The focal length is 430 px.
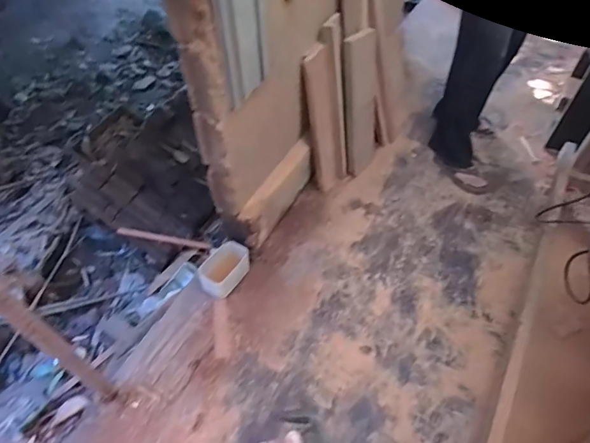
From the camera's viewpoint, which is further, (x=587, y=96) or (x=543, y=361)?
(x=587, y=96)

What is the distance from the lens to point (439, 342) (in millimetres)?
1432

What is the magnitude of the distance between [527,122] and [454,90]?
1.963ft

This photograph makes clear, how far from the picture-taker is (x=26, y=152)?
2.37m

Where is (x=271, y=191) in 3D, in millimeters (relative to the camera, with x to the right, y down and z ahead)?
(-89, -114, 1600)

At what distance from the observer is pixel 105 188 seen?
181.0 centimetres

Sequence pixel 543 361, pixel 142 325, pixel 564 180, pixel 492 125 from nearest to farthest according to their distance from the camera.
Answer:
pixel 543 361, pixel 142 325, pixel 564 180, pixel 492 125

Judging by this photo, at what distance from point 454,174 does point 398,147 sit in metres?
0.28

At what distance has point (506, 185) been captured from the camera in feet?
6.23

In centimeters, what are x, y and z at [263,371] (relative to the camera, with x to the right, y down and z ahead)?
(-10.1, 47.6, 135.2)

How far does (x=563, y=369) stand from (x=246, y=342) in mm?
954

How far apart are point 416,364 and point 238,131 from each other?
0.92m

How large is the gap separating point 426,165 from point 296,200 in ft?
2.06

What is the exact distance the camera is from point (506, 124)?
6.934 feet

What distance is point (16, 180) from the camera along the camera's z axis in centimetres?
213.1

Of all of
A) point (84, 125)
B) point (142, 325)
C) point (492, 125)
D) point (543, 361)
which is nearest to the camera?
point (543, 361)

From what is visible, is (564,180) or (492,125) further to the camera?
(492,125)

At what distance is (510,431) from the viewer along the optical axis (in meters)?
1.24

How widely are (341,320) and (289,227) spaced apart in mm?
424

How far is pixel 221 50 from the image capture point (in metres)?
1.02

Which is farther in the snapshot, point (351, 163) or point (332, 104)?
point (351, 163)

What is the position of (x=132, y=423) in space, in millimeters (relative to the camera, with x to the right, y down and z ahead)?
(-487, 607, 1283)

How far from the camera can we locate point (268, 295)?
1.54 metres
